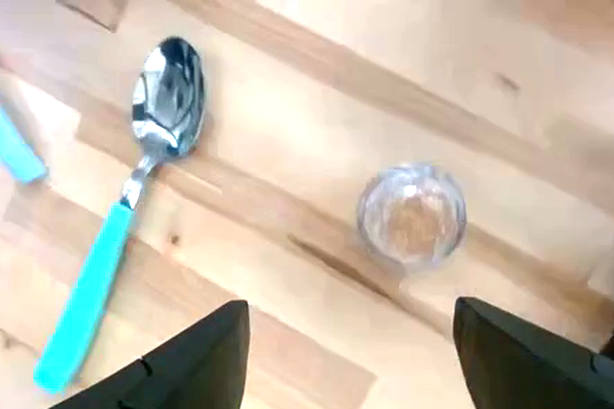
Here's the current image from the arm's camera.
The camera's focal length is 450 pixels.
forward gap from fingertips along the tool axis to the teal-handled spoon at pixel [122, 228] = 11.8 cm
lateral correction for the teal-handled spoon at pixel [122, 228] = 10.9 cm to the left
